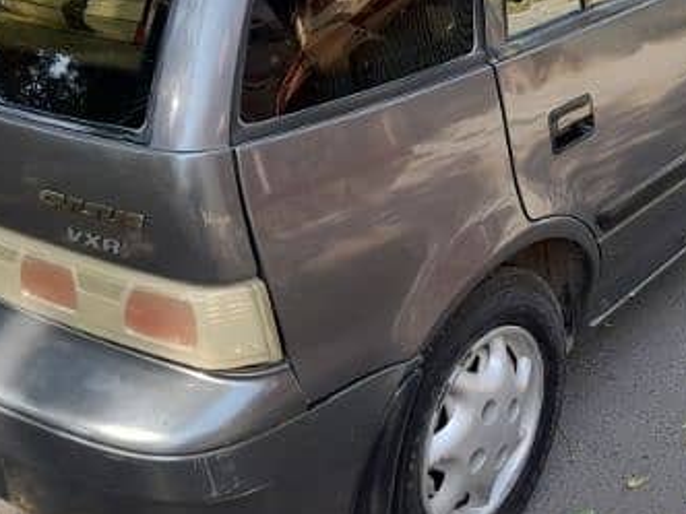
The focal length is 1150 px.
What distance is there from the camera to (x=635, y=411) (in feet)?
10.6

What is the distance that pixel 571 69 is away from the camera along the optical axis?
8.27 feet

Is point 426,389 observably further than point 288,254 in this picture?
Yes

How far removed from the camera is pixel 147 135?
6.11 ft

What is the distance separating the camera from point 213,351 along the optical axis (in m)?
1.94

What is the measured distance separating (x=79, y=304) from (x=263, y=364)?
1.14 ft

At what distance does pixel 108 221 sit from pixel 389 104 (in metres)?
0.56

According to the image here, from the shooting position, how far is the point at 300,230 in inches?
77.0

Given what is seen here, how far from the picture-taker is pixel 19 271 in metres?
2.09

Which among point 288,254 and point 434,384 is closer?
point 288,254

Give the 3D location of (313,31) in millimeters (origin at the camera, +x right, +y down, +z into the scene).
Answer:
(-53, -399, 2008)

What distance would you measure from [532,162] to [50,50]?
1023mm

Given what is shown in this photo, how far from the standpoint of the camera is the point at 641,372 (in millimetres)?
3388

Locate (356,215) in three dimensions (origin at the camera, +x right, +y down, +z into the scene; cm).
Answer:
(2, -8, 205)

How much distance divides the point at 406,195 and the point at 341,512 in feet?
2.06

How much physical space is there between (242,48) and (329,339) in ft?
1.77

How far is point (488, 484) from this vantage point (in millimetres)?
2653

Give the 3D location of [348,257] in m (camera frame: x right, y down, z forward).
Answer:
(0.01, 0.00, 2.04)

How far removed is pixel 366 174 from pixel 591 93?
781 millimetres

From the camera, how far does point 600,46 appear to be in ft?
8.52

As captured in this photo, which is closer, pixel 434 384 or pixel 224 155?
pixel 224 155
